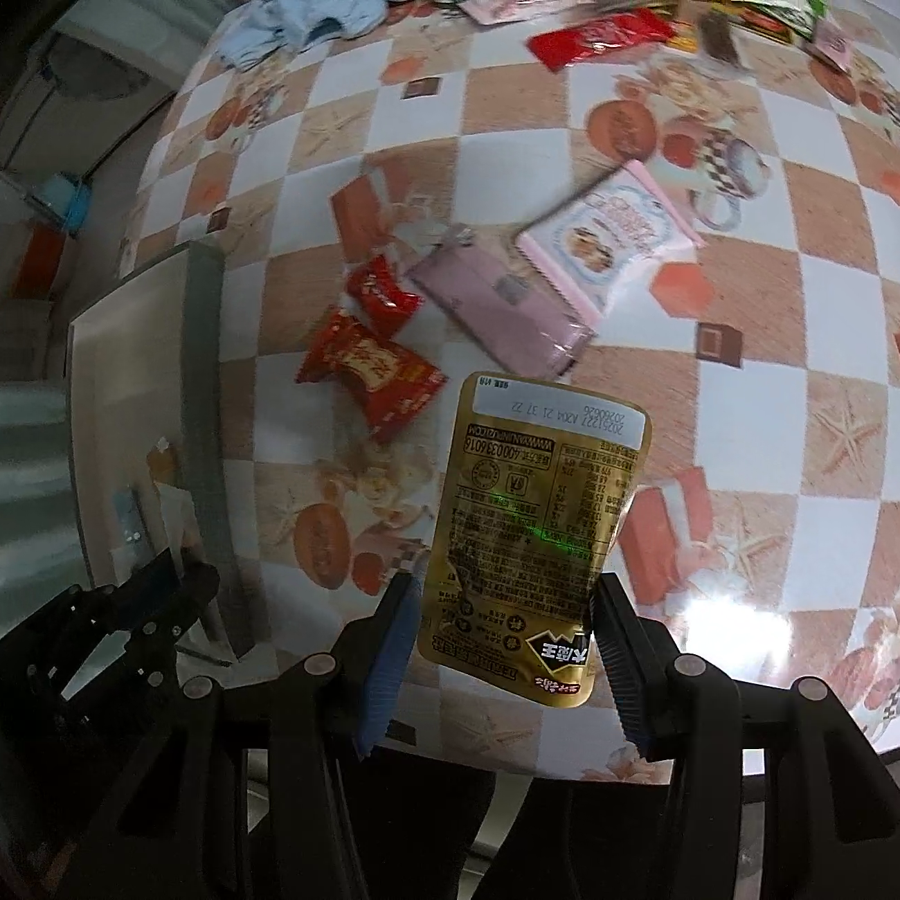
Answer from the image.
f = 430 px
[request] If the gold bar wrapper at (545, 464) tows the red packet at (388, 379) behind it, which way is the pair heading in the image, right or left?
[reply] right
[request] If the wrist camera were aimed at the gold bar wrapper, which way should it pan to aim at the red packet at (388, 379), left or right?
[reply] left
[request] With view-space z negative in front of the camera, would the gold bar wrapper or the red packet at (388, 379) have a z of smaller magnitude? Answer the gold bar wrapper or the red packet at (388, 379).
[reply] the gold bar wrapper
